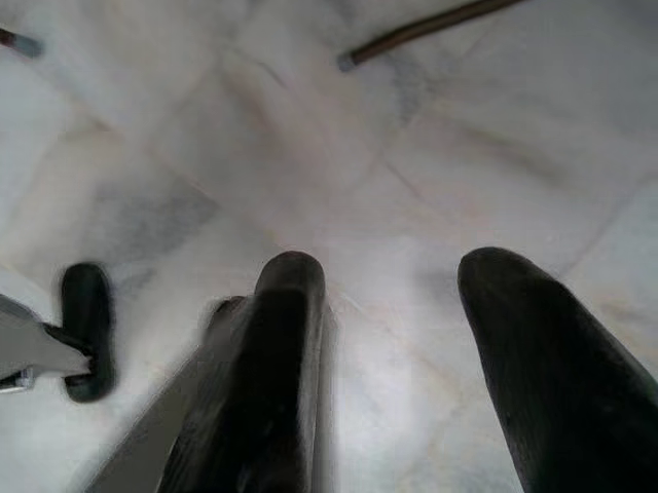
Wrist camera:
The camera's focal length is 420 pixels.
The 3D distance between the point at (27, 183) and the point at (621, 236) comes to 0.882 metres.
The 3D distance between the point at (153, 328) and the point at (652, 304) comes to 0.755 metres.
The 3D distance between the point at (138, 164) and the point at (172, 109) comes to 0.095 metres.
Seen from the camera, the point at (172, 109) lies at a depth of 0.601 metres.
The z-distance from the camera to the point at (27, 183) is 0.598 metres.
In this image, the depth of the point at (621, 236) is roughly 0.622 metres.
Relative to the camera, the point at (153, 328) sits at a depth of 0.600 metres.
